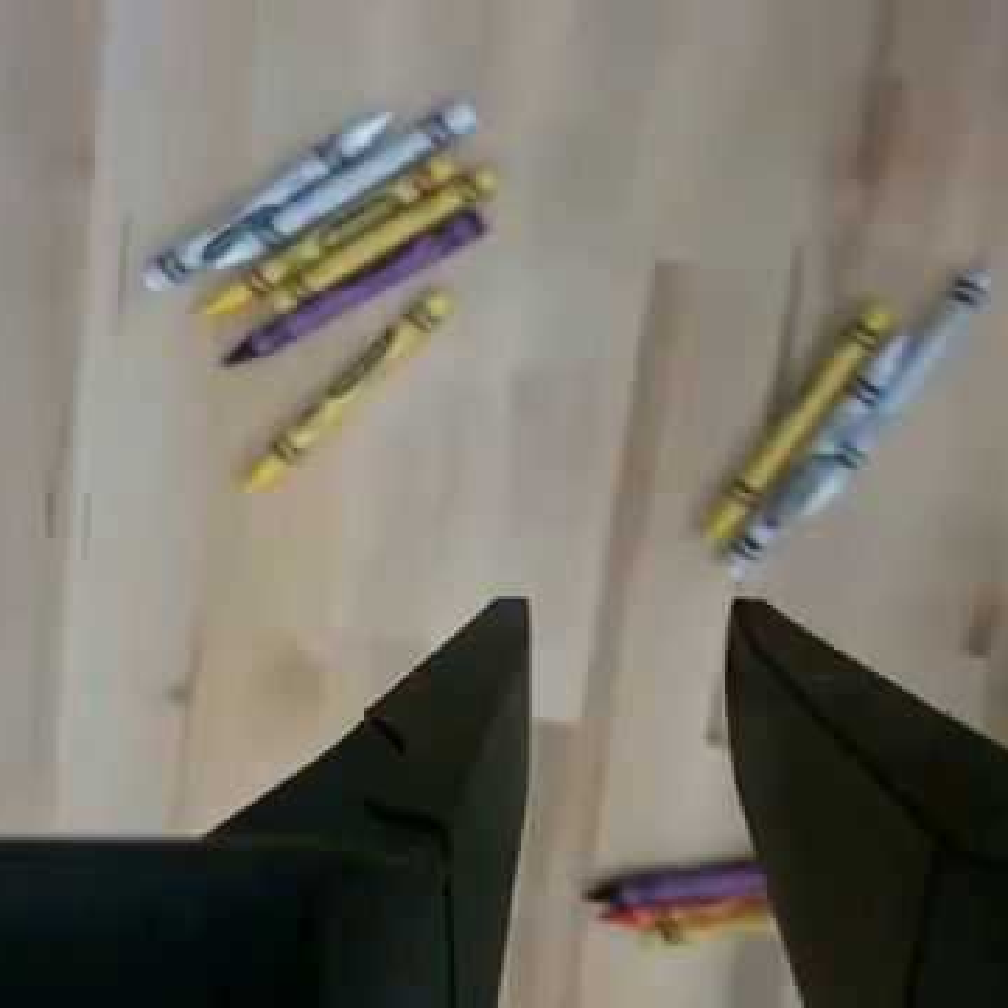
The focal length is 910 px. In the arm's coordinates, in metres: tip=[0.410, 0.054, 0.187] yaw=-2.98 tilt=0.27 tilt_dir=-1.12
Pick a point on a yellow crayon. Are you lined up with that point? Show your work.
Yellow crayon: pixel (427, 317)
Spot straight below the gripper: (640, 502)
Gap right in the image: about -0.066 m
Gap up in the image: about 0.058 m
Image right, in the arm's axes = (cos(yaw), sin(yaw)) = (cos(-2.98), sin(-2.98)) = (-0.987, -0.161)
Image up, in the arm's axes = (-sin(yaw), cos(yaw)) = (0.161, -0.987)
Move = gap right * image right + gap up * image up = -0.066 * (-0.987, -0.161) + 0.058 * (0.161, -0.987) = (0.074, -0.047) m
Target = tip + move = (0.410, 0.054) + (0.074, -0.047) = (0.484, 0.007) m
Distance to move = sqrt(0.074^2 + (-0.047)^2) = 0.088 m
Lined up (within 0.02 m)? 0.088 >= 0.02, so no
